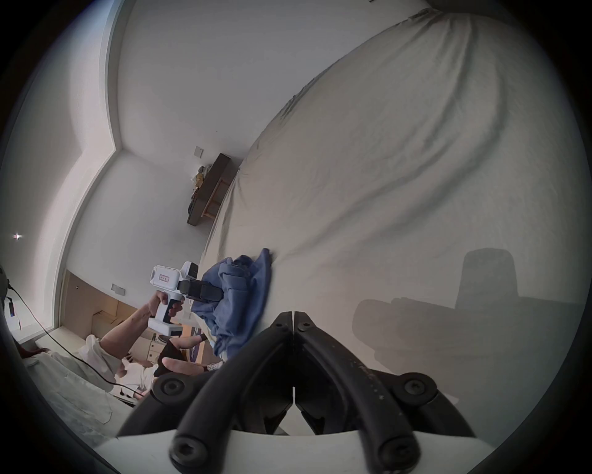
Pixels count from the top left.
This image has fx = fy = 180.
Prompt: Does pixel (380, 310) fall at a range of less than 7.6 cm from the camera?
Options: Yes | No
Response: No

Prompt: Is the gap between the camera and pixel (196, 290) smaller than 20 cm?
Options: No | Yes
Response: No

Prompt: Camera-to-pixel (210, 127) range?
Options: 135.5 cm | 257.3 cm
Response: 135.5 cm

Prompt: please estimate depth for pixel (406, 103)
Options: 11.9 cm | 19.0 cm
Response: 19.0 cm

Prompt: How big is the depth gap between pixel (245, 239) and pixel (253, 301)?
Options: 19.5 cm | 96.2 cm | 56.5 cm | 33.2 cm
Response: 19.5 cm

